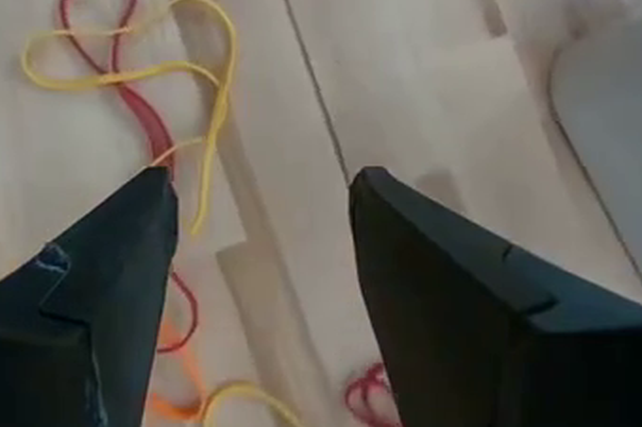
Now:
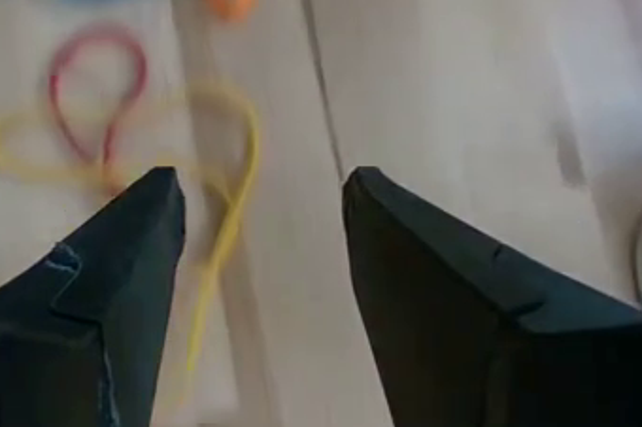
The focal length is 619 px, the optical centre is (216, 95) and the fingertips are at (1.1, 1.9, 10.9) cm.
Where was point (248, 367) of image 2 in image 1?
[251, 218]
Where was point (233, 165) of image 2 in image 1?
[217, 58]
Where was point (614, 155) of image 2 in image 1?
[529, 8]
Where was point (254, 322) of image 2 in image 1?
[253, 187]
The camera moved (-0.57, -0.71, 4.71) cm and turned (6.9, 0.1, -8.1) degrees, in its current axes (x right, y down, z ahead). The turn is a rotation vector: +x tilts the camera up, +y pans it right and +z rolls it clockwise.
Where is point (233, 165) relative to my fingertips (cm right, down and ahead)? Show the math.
Same point in image 1: (217, 58)
Lens distortion: small
Without the rotation = (217, 58) rotated by (-6.9, -0.1, 8.1) degrees = (216, 133)
Shift in y = 133 − 165 = -32 px
Pixels from centre = 133 − 95 = 38 px
Depth = (focal length × move down − pixels from centre × move ahead) ÷ shift = (619 × (-0.71) − 38 × 4.71) ÷ (-32) = (-439.49 − 178.98) ÷ (-32) = -618.47 ÷ (-32) = 19.3 cm
Right of the camera = (x − centre x) × depth ÷ focal length = (233 − 216) × 19.3 ÷ 619 = 0.5 cm
Down from the camera = (y − centre y) × depth ÷ focal length = (165 − 95) × 19.3 ÷ 619 = 2.2 cm
From the fingertips = (right, down, depth) − fingertips = (0.5, 2.2, 19.3) − (1.1, 1.9, 10.9) = (-0.6, 0.3, 8.4) cm
Between the fingers? no
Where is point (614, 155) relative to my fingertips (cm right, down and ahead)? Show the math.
Same point in image 1: (529, 8)
Lens distortion: small
Without the rotation = (529, 8) rotated by (-6.9, -0.1, 8.1) degrees = (530, 127)
Shift in x = 530 − 614 = -84 px
Pixels from centre = 530 − 216 = 314 px
Depth = (focal length × move right − pixels from centre × move ahead) ÷ shift = (619 × (-0.57) − 314 × 4.71) ÷ (-84) = (-352.83 − 1478.94) ÷ (-84) = -1831.77 ÷ (-84) = 21.8 cm
Right of the camera ≈ 14.2 cm
Down from the camera ≈ 2.2 cm
From the fingertips = (right, down, depth) − fingertips = (14.2, 2.2, 21.8) − (1.1, 1.9, 10.9) = (13.1, 0.3, 10.9) cm
Between the fingers? no
